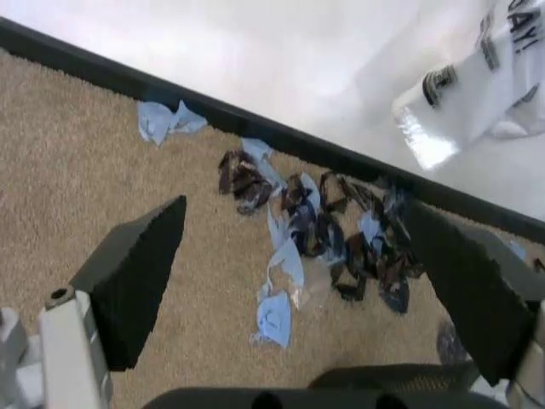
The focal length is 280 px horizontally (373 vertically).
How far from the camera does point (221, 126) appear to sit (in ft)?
1.53

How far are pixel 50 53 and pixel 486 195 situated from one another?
0.74 meters

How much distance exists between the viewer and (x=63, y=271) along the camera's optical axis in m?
0.35

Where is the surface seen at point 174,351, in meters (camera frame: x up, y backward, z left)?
(-0.146, -0.370, 0.131)

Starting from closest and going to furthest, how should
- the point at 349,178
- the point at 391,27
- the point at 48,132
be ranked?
the point at 391,27 < the point at 48,132 < the point at 349,178

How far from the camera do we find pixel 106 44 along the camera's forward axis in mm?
372

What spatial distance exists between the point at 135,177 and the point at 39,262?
0.460ft

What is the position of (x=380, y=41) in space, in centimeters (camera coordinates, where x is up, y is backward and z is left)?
(13.9, -31.3, -12.2)

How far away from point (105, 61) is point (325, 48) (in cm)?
31.1

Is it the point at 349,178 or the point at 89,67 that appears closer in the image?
the point at 89,67

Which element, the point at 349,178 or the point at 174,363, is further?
the point at 349,178

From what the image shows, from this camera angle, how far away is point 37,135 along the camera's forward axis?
38.7 centimetres

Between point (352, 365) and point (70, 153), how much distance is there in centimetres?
48.1

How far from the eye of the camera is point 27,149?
0.38 metres

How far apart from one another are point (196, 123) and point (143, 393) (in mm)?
300

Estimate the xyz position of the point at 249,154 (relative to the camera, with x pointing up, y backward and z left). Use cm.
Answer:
(6.5, -47.3, 3.7)

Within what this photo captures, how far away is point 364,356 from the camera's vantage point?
44.1 centimetres

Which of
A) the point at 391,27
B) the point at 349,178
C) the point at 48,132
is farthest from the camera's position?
the point at 349,178

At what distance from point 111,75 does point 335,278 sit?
1.387 ft

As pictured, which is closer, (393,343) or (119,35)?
(119,35)

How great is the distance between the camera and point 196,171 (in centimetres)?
44.7

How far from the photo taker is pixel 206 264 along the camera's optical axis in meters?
0.41

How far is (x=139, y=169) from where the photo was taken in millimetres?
417
